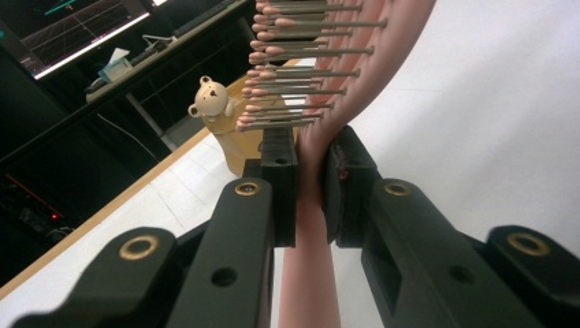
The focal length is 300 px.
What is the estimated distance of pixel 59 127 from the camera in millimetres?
949

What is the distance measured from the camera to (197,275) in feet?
0.17

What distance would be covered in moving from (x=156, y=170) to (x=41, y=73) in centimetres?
123.0

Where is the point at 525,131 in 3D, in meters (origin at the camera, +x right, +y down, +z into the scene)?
(0.152, -0.021, 0.191)

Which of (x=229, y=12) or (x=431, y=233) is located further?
(x=229, y=12)

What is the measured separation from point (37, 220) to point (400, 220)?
6.680 feet

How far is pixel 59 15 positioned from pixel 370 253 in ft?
5.61

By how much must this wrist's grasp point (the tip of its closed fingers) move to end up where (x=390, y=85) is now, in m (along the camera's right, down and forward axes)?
(0.101, -0.079, 0.205)

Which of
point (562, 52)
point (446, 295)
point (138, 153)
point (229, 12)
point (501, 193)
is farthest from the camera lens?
point (138, 153)

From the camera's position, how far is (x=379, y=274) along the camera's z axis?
7.7 cm

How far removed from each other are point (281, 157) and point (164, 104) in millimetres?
1710

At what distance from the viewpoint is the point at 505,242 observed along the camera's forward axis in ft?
0.20

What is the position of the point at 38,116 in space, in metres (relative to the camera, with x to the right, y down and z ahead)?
(-1.121, -0.213, 1.311)

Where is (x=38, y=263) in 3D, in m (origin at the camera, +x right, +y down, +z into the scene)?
(-0.359, 0.141, 0.420)

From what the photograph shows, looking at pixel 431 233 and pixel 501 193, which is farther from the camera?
pixel 501 193

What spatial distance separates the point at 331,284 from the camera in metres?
0.10

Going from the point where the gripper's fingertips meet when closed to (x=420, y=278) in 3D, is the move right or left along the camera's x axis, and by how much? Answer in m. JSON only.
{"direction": "right", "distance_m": 0.019}

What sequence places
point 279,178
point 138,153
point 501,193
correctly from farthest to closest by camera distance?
1. point 138,153
2. point 501,193
3. point 279,178

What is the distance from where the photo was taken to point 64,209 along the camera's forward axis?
1.65 meters

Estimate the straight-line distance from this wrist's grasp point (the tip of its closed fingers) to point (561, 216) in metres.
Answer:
0.14

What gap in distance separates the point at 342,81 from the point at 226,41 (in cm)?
183.2

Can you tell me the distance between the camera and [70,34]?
1.31m

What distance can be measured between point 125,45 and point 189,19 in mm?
373

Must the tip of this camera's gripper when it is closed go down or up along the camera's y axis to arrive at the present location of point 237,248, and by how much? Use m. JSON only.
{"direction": "down", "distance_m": 0.021}

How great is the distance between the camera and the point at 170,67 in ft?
5.28

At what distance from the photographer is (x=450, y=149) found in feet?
0.69

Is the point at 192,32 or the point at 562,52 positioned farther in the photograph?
the point at 192,32
